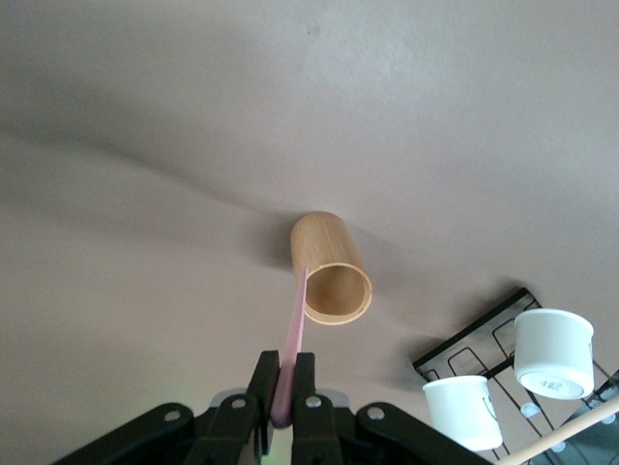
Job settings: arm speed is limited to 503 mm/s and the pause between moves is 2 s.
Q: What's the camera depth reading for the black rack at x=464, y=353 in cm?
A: 62.4 cm or so.
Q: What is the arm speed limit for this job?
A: 503 mm/s
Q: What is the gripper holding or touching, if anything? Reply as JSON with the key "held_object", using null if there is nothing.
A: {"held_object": "pink stick"}
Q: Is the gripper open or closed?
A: The gripper is closed on an object.
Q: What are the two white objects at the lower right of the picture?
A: White mugs
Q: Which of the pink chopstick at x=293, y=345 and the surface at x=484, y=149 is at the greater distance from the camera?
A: the surface at x=484, y=149
